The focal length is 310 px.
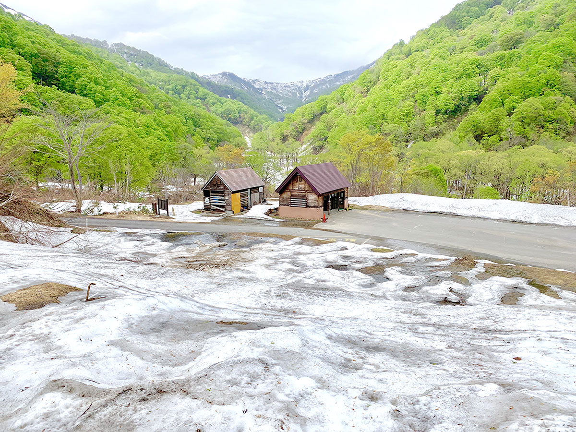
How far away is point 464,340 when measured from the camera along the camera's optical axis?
22.7 ft

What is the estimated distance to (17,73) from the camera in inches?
1703

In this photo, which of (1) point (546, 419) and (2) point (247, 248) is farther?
(2) point (247, 248)

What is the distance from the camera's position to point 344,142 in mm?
41312

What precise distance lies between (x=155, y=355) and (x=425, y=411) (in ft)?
13.7

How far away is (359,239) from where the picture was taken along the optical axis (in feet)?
65.9

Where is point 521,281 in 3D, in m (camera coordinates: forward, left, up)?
(12.57, -9.54, -2.68)

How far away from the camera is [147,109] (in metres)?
75.8

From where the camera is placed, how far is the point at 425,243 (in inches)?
752

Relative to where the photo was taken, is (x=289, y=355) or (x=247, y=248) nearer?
(x=289, y=355)

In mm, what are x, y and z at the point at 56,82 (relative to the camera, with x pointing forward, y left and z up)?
(60062, 45216, 26059)

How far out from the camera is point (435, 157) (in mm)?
43625

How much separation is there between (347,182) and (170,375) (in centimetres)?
2805

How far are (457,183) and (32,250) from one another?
4845 cm

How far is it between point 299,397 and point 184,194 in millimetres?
42819

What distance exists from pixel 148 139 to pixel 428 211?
4666 cm

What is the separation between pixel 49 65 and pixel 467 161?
75.9 metres

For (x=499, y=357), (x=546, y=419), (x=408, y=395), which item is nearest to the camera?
(x=546, y=419)

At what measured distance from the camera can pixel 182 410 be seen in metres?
3.57

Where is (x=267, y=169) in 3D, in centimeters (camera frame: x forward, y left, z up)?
(5234, 348, 798)

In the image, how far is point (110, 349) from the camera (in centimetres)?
507

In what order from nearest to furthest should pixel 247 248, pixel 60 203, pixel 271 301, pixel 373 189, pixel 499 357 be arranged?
pixel 499 357
pixel 271 301
pixel 247 248
pixel 60 203
pixel 373 189

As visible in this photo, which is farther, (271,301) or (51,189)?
(51,189)
